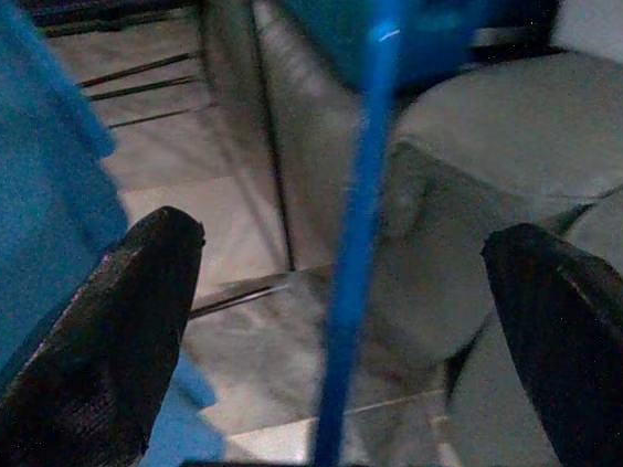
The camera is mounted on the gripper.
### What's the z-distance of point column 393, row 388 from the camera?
It's about 85.5 cm away.

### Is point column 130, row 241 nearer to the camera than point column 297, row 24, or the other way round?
Closer: point column 130, row 241

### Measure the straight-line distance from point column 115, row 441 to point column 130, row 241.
About 3.3 cm apart.

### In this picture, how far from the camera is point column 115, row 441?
About 6.6 cm from the camera.

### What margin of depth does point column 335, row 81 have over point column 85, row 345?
About 60.4 cm.

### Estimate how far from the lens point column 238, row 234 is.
Depth: 103.9 cm.

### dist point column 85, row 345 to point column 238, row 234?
They're about 98.9 cm apart.

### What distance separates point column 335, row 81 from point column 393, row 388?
~56.8 cm

